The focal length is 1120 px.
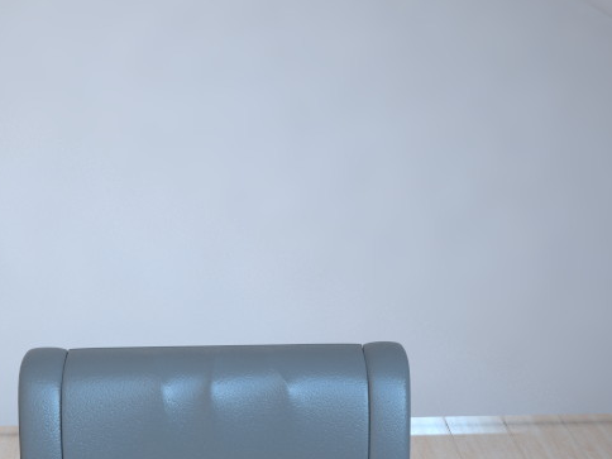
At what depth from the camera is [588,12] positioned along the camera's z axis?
4.31 m

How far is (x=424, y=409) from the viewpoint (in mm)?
4695

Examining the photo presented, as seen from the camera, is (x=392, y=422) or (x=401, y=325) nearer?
(x=392, y=422)

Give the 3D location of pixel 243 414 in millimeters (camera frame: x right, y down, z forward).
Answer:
(-116, 342, 2059)

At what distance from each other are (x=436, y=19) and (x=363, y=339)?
1.30 m

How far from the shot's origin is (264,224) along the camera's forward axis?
175 inches

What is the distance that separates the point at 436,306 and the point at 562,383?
650 mm

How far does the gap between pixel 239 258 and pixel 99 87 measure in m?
0.86

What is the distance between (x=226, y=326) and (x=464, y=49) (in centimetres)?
143

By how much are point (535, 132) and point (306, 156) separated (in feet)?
2.94

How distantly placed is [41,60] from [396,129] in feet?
4.50

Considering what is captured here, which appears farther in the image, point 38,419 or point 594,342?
point 594,342

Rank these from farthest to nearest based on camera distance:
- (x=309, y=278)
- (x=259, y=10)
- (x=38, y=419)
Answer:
(x=309, y=278), (x=259, y=10), (x=38, y=419)

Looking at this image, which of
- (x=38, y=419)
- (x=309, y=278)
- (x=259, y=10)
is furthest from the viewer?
(x=309, y=278)

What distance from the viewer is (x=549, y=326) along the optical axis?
4.63 metres

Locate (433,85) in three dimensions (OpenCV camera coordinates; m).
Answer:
(0.49, -0.55, 4.34)

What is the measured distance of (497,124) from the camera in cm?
440

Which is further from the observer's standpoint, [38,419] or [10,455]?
[10,455]

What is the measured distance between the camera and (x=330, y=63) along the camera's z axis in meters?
4.29

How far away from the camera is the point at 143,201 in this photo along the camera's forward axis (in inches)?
172

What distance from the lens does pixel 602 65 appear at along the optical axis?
436 centimetres

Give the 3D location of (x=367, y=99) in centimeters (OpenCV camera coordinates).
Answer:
(23, -50, 433)

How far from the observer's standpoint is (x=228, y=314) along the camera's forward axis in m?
4.52
